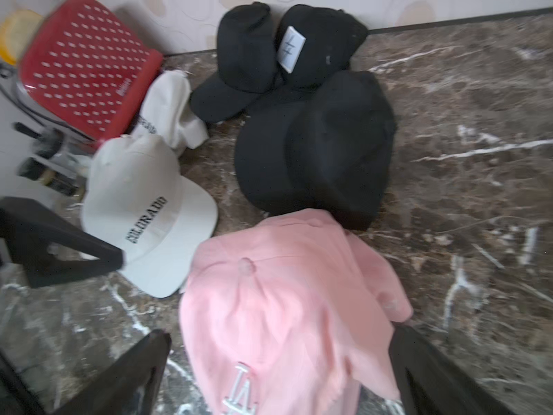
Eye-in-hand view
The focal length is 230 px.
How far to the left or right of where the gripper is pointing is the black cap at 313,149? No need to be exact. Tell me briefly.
Roughly 0.03m right for the black cap at 313,149.
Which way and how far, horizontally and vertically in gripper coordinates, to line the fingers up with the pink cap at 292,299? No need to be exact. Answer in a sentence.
Go 0.01m right and 0.06m down.
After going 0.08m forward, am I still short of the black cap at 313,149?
yes
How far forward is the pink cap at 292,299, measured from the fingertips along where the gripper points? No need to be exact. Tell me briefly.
0.08m along the approach axis.
